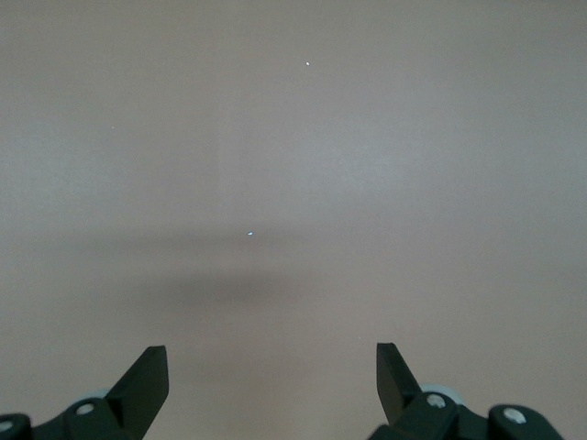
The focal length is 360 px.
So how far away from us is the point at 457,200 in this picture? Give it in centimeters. 59.6 cm.
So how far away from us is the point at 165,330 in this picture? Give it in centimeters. 62.3 cm.
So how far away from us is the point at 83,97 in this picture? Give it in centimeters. 59.0 cm.
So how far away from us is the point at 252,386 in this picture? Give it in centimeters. 63.0 cm.
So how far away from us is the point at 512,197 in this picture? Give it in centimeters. 59.4 cm.
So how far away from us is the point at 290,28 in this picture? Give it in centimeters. 57.6 cm.
